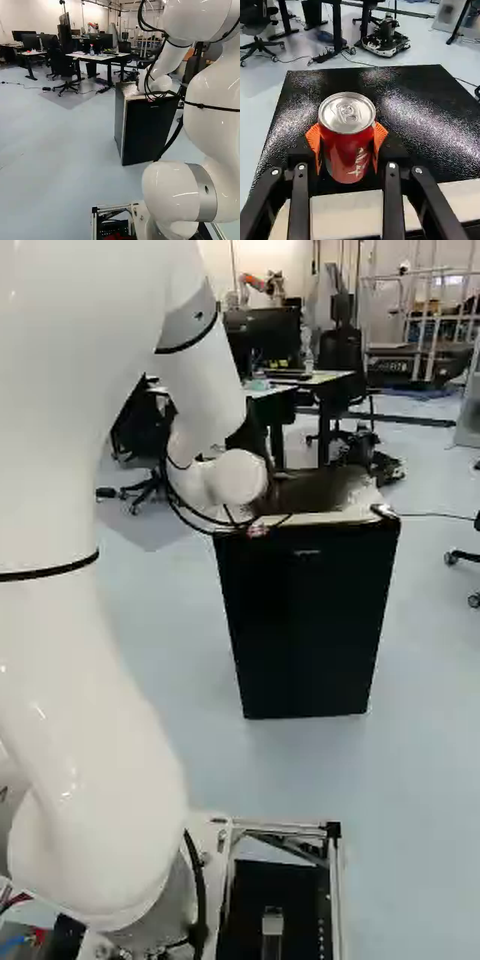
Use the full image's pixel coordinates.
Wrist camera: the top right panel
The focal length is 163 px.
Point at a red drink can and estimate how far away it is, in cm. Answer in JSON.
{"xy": [347, 151], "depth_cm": 15.6}
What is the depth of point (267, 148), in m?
0.280
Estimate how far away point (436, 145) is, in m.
0.294
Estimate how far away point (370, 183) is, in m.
0.244
